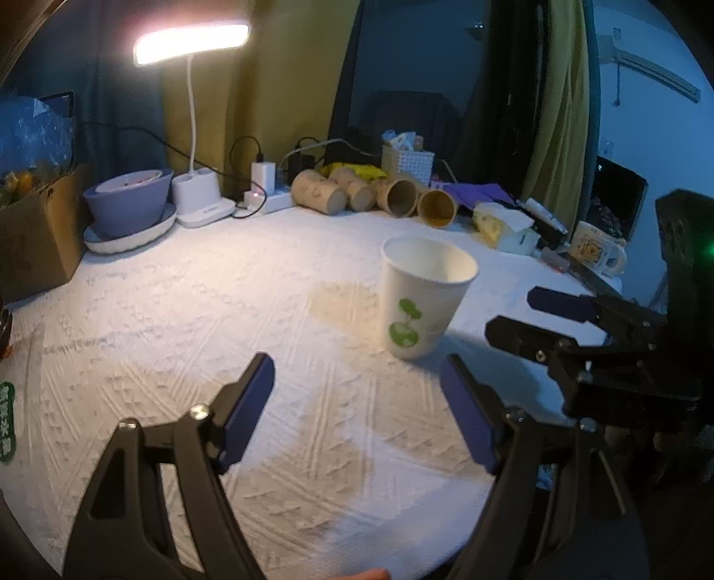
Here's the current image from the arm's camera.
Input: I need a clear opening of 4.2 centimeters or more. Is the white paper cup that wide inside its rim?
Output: yep
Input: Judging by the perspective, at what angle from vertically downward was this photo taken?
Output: 56 deg
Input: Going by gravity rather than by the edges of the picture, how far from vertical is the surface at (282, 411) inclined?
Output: 90 deg
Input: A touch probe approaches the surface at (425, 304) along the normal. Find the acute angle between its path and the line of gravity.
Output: 83 deg
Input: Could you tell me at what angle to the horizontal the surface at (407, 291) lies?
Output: 82 deg
